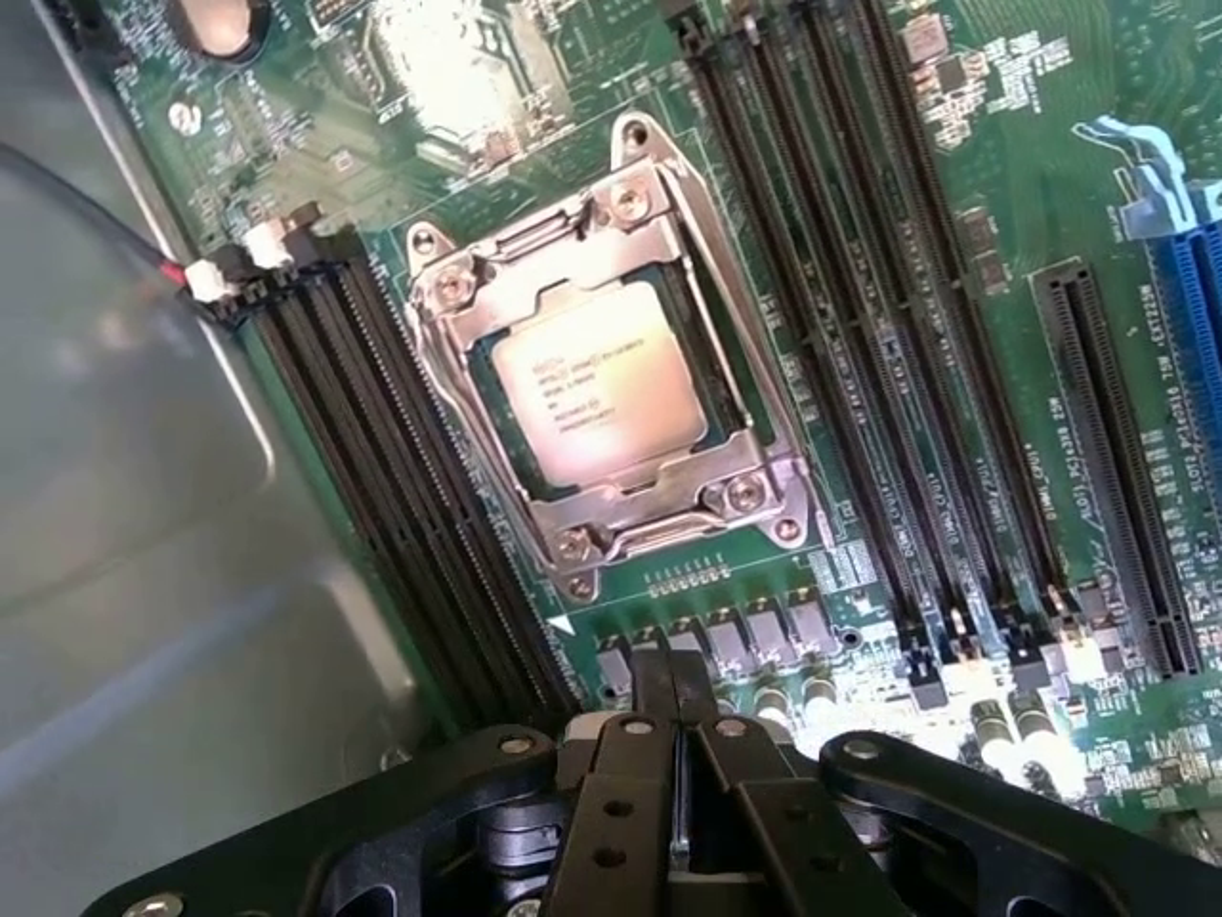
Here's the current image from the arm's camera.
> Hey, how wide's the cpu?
~0.043 metres.
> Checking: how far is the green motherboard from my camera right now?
~0.151 metres.
